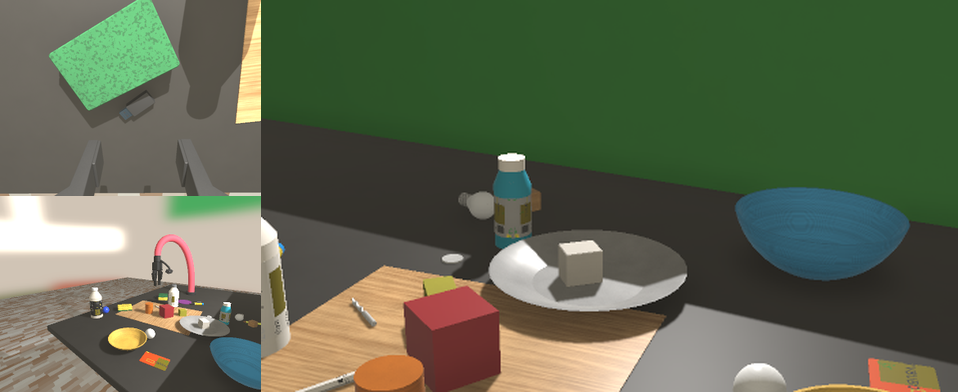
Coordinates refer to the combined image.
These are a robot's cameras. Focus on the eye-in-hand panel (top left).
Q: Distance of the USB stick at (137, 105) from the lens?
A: 218 millimeters
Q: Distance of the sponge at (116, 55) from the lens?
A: 175 millimeters
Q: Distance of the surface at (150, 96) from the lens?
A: 217 millimeters
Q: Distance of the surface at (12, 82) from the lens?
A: 218 millimeters
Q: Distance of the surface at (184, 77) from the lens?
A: 212 millimeters
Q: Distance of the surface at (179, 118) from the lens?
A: 234 millimeters
